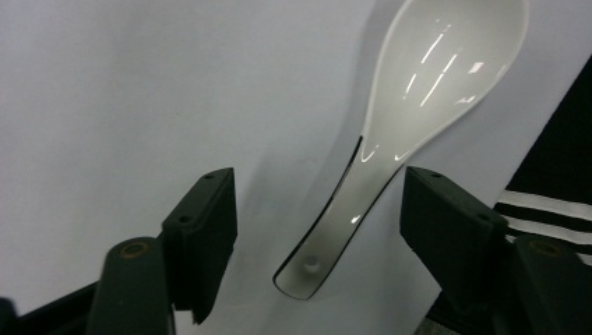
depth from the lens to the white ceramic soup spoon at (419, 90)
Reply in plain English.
From the lens, the white ceramic soup spoon at (419, 90) is about 11.8 centimetres away.
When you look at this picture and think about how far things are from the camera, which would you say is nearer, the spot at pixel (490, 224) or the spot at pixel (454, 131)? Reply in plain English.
Between the spot at pixel (490, 224) and the spot at pixel (454, 131), the one that comes first in depth is the spot at pixel (490, 224).
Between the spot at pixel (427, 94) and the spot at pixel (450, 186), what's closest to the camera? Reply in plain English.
Between the spot at pixel (427, 94) and the spot at pixel (450, 186), the one more in the foreground is the spot at pixel (450, 186).
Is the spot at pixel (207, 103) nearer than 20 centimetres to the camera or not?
yes
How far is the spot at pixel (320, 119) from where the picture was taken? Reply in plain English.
Along the camera's viewing axis, the spot at pixel (320, 119) is 11.9 centimetres out.
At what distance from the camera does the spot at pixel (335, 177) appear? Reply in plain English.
The distance between the camera and the spot at pixel (335, 177) comes out to 12.1 centimetres.
